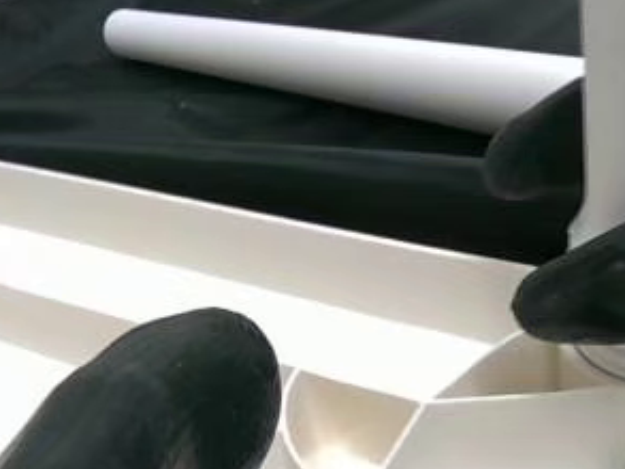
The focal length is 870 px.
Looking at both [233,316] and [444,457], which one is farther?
[444,457]

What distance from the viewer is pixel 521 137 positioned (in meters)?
0.227

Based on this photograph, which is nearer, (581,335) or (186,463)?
(186,463)

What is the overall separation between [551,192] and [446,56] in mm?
126

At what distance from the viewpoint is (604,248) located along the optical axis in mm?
162

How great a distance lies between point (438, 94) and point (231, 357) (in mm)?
268

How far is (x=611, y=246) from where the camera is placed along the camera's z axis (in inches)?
6.33

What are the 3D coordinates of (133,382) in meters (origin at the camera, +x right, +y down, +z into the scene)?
(-0.015, 0.013, 0.077)

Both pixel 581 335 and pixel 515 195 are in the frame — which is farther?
pixel 515 195

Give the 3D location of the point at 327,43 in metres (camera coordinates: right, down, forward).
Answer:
(0.008, -0.085, 0.396)

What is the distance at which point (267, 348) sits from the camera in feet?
0.332

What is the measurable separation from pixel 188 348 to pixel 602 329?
106 mm

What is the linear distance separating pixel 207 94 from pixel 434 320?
10.08 inches

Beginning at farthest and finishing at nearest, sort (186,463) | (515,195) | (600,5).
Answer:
(515,195)
(600,5)
(186,463)

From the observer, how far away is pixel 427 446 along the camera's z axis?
0.192 metres

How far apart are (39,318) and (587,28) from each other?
215mm

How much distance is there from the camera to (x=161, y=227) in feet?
1.013

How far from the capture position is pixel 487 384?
0.204 metres

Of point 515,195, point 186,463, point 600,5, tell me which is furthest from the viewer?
point 515,195

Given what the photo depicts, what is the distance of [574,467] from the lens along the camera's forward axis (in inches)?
7.55

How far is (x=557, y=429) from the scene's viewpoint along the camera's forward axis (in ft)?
0.624

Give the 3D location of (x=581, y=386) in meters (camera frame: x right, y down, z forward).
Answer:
(0.064, 0.036, 0.196)

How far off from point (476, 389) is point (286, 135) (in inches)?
8.82
